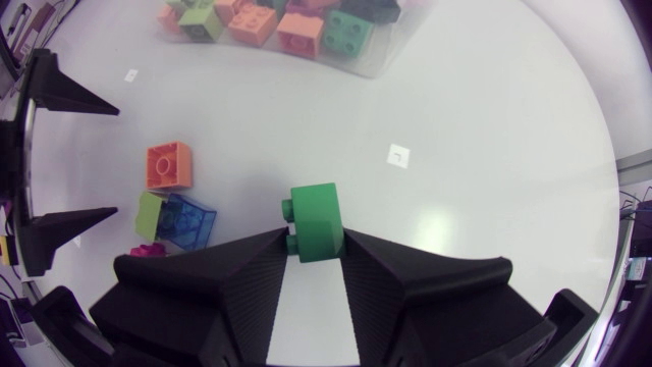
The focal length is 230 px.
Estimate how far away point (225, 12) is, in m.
0.128
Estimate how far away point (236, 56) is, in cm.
17.8
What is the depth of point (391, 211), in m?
0.157
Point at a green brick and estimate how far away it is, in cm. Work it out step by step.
Position in the image: (317, 218)
Opposite edges: (308, 185), (318, 261)
Span in pixels = √((318 − 308)² + (261 − 185)²) = 77 px
Actual span ≈ 3.3 cm
Depth = focal length × actual span / span in pixels = 230 × 3.3 / 77 = 9.9 cm
